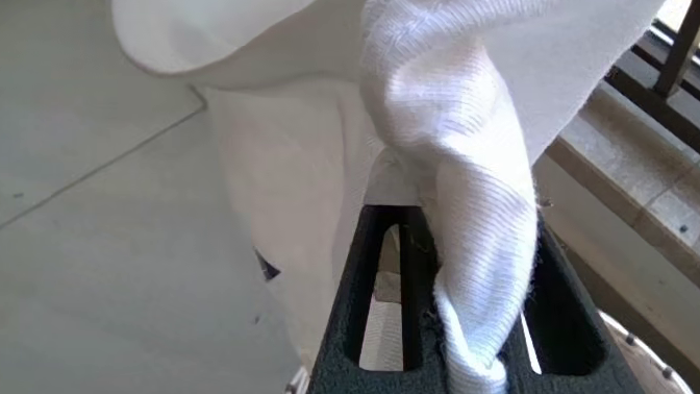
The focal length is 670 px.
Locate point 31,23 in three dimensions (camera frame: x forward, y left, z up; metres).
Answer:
(1.381, 0.637, 0.349)

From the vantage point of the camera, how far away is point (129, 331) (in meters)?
1.012

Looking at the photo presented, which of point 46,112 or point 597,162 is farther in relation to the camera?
point 46,112

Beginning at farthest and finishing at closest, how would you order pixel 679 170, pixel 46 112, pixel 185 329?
pixel 46 112, pixel 185 329, pixel 679 170

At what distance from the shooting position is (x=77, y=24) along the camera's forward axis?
4.493 feet

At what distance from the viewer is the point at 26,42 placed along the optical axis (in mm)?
1353

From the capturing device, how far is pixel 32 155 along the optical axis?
1.202 metres

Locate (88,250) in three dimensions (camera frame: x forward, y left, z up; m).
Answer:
(1.091, 0.413, -0.084)

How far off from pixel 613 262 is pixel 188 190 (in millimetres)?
675

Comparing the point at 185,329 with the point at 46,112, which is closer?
the point at 185,329

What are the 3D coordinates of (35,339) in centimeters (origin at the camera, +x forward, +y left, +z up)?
(102.1, 46.2, -20.9)

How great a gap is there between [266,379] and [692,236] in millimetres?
584

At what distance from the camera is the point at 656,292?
31.10 inches

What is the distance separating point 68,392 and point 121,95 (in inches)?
21.35

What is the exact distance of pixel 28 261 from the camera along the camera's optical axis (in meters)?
1.092

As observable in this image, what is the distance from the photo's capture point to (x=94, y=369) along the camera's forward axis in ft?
3.234

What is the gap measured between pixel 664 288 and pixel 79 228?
2.872 ft

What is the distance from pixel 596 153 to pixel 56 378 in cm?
79.7

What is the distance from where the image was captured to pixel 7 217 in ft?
3.741

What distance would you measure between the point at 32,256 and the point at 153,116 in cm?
31.2

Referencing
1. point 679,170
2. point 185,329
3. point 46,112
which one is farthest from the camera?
point 46,112

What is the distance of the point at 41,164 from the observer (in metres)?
1.192
